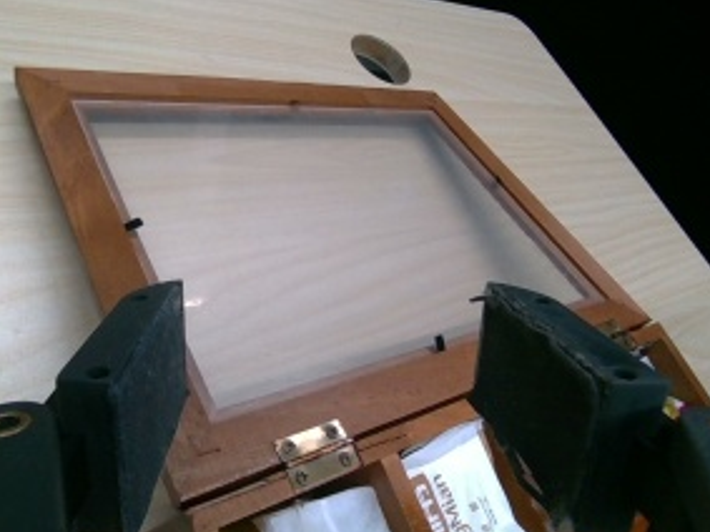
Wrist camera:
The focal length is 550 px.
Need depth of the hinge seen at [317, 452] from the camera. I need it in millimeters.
158 mm, roughly.
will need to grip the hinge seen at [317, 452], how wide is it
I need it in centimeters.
1.5 cm, roughly.
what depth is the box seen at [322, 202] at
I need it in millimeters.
I'd estimate 287 mm.
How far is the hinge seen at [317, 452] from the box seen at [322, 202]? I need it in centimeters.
About 16.1 cm, straight-line.
